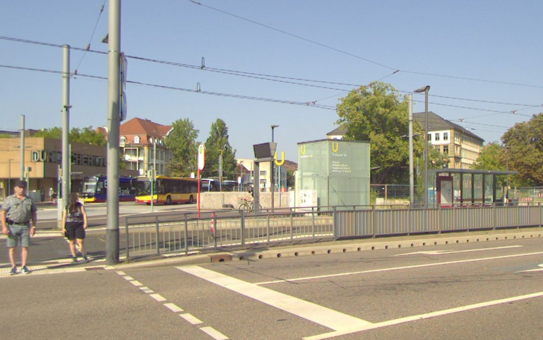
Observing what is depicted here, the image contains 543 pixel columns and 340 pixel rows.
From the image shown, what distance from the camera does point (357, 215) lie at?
13.3 m

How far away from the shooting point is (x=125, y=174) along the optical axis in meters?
62.8

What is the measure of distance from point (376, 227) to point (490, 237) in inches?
160

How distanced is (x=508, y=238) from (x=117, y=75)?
39.7 feet

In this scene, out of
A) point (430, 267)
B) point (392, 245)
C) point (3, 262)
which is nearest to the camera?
point (430, 267)

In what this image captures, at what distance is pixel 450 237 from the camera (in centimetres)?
1433

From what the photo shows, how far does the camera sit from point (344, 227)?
43.0 feet

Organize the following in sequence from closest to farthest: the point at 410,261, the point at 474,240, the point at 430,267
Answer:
the point at 430,267, the point at 410,261, the point at 474,240

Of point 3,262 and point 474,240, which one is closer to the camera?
point 3,262

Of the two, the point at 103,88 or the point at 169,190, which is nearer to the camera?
the point at 103,88

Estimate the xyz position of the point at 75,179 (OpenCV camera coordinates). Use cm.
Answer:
(-2701, 131, 6528)

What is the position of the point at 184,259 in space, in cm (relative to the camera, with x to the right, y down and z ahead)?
(-188, 188, 1018)

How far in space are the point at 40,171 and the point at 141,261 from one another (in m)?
53.0

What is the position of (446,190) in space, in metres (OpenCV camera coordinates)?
(11.82, 1.31, 30.75)

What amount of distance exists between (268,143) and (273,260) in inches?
496

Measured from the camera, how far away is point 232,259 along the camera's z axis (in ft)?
33.1

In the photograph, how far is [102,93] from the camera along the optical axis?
32.7 feet

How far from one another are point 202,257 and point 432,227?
8.70 metres

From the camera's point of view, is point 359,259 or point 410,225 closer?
point 359,259

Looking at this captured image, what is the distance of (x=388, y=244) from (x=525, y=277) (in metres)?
5.69

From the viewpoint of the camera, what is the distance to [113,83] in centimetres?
1006

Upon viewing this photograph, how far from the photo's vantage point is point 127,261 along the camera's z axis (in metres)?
9.79

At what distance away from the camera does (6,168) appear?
57.9 metres
